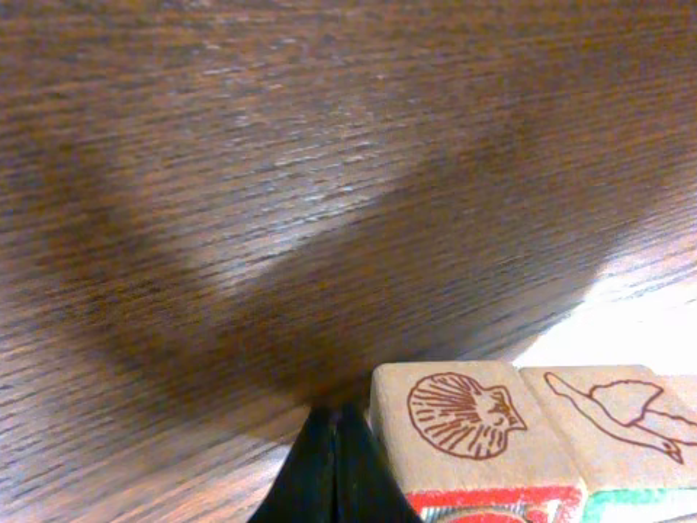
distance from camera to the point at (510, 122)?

about 8.9cm

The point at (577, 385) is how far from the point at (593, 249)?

about 3.6cm

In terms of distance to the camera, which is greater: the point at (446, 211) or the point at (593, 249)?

the point at (593, 249)

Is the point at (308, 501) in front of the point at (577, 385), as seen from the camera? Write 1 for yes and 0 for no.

1

